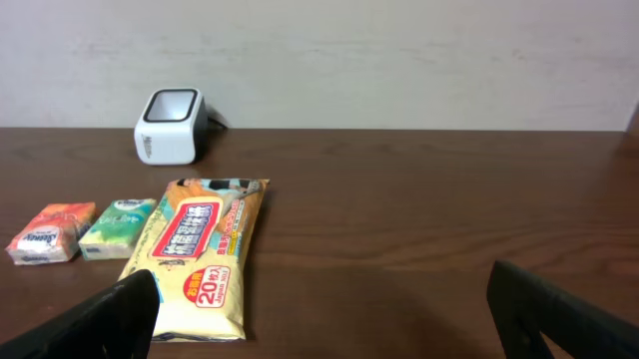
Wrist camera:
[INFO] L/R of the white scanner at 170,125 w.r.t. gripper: left
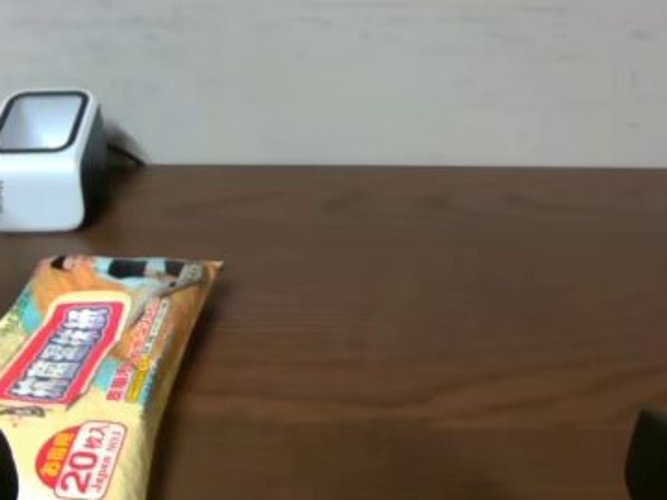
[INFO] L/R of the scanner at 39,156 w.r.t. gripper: left
